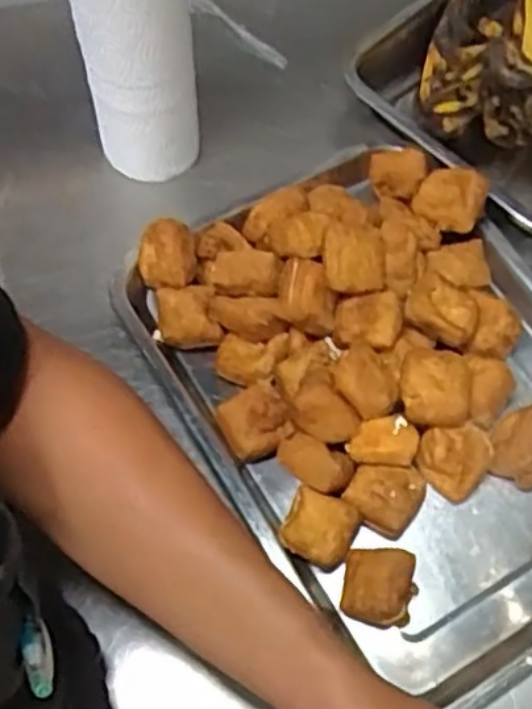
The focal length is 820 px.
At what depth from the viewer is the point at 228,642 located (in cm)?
39.1

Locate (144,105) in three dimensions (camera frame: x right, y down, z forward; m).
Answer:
(-0.093, -0.190, 0.641)

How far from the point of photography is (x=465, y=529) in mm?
579

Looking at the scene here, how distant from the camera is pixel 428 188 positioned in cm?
67.3

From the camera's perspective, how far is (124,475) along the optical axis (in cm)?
41.1

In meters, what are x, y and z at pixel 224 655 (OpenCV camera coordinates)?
(-0.020, 0.148, 0.393)

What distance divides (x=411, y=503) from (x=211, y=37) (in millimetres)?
521

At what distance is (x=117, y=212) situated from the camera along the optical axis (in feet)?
2.42

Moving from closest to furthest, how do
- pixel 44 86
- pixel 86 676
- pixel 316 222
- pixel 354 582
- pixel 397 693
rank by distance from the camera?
pixel 397 693, pixel 86 676, pixel 354 582, pixel 316 222, pixel 44 86

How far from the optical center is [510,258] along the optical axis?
2.251 feet

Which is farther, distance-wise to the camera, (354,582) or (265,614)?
(354,582)

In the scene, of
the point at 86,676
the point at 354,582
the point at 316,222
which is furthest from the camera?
the point at 316,222

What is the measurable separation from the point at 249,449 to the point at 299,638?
222mm

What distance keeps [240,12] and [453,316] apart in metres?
0.44

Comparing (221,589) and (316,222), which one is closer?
(221,589)

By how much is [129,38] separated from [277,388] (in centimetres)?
27.3

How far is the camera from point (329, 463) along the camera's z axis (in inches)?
21.97

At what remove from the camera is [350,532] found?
0.56 meters

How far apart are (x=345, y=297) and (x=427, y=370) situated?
0.267 ft

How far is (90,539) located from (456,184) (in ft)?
1.36

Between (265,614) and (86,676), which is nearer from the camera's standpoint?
(265,614)

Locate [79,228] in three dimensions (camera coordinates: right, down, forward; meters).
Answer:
(-0.168, -0.113, 0.747)

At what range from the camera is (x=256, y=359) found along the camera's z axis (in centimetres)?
62.4
